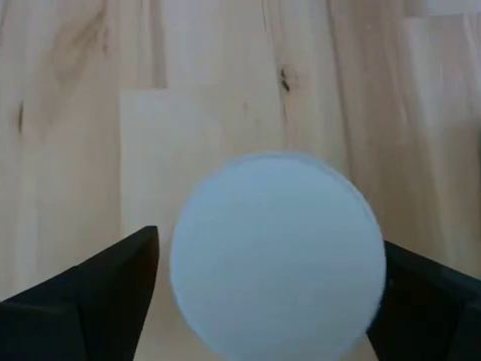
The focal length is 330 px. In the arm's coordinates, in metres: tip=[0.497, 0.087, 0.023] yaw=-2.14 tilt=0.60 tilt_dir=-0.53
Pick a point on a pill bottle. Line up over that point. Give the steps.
Pill bottle: at (277, 255)
Where the gripper would land: (251, 240)
Offset right in the picture ≈ 0.002 m
Offset up in the picture ≈ -0.006 m
Picture right, in the arm's axes = (cos(yaw), sin(yaw)) = (cos(-2.14), sin(-2.14)) = (-0.539, -0.842)
Picture up, in the arm's axes = (-sin(yaw), cos(yaw)) = (0.842, -0.539)
Move = offset right × picture right + offset up × picture up = 0.002 × (-0.539, -0.842) + (-0.006) × (0.842, -0.539) = (-0.006, 0.002) m
Goal = tip + move = (0.497, 0.087) + (-0.006, 0.002) = (0.491, 0.089) m
Length of the move = √((-0.006)² + 0.002²) = 0.006 m
Lined up to begin with (within 0.02 m)? 0.006 < 0.02, so yes
